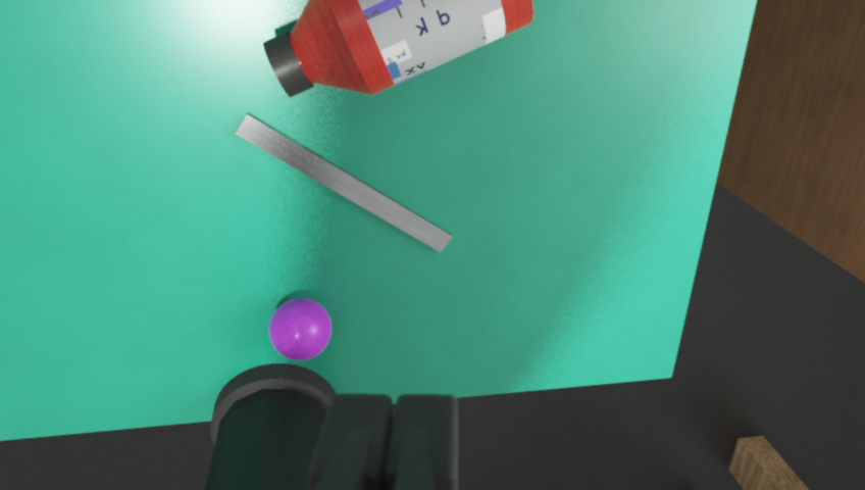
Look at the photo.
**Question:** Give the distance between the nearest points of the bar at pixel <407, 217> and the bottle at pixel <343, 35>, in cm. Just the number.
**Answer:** 3.5

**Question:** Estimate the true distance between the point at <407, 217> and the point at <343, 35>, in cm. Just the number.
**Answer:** 13.9

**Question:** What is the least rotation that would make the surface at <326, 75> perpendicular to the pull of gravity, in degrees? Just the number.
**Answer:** 44

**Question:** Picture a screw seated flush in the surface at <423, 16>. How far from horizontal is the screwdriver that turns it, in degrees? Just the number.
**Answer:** 90

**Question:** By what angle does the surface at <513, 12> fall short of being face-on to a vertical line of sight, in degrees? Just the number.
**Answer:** 34

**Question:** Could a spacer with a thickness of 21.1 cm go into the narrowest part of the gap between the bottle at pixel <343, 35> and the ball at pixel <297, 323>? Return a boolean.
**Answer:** false

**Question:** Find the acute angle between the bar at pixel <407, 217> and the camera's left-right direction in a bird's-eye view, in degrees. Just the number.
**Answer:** 36

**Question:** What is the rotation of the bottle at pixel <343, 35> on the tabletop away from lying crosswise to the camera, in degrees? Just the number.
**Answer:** 22

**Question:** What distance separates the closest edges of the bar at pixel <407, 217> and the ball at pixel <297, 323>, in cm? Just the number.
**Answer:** 6.9

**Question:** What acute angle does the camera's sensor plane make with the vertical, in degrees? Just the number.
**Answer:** 62

